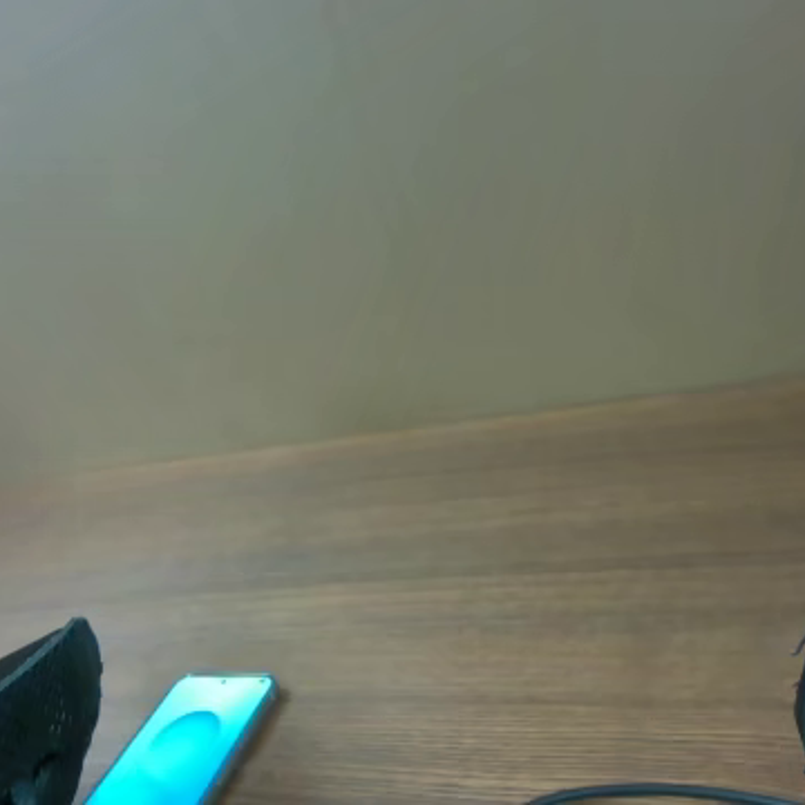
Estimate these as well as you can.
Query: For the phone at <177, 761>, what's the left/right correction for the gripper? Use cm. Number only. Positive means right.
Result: -13.7
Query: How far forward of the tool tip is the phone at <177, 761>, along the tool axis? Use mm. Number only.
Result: 178
